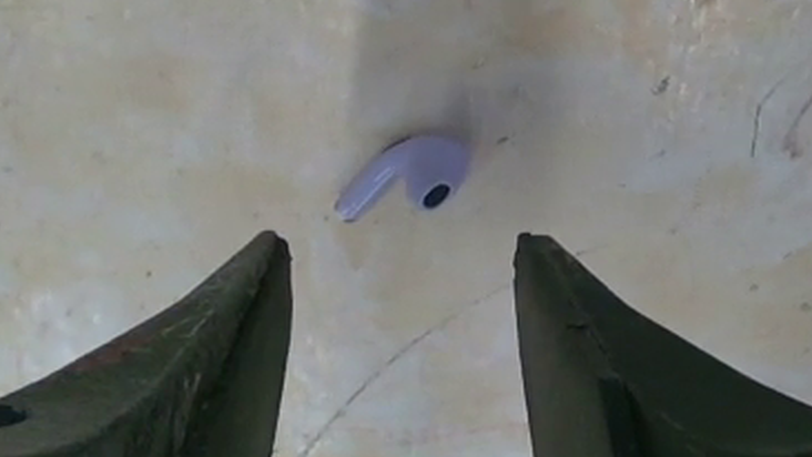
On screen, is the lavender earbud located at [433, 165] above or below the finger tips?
Above
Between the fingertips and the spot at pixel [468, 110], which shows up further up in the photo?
The spot at pixel [468, 110]
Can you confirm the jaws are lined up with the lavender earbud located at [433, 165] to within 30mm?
Yes
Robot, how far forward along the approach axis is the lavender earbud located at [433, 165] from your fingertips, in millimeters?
29mm
